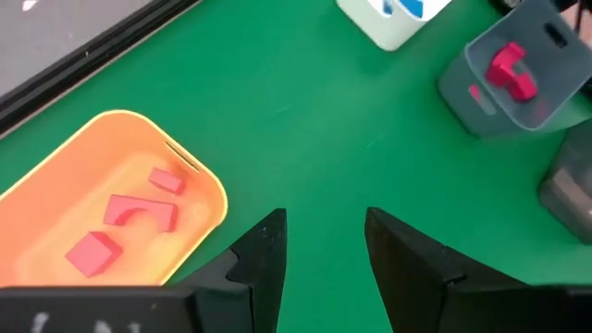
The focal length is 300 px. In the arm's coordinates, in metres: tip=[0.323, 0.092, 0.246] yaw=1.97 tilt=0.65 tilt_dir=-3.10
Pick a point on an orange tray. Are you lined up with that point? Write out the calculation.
Orange tray: at (99, 166)
Going straight down, the gripper lands at: (251, 238)
Gap right in the picture ≈ -0.158 m
Gap up in the picture ≈ 0.069 m
Picture right, in the arm's axes = (cos(yaw), sin(yaw)) = (cos(1.97), sin(1.97)) = (-0.389, 0.921)
Picture up, in the arm's axes = (-sin(yaw), cos(yaw)) = (-0.921, -0.389)
Move = gap right × picture right + gap up × picture up = -0.158 × (-0.389, 0.921) + 0.069 × (-0.921, -0.389) = (-0.002, -0.172) m
New position = tip + move = (0.323, 0.092) + (-0.002, -0.172) = (0.321, -0.080) m
Distance to move = √((-0.002)² + (-0.172)²) = 0.172 m
Lined up (within 0.02 m)? 0.172 ≥ 0.02, so no
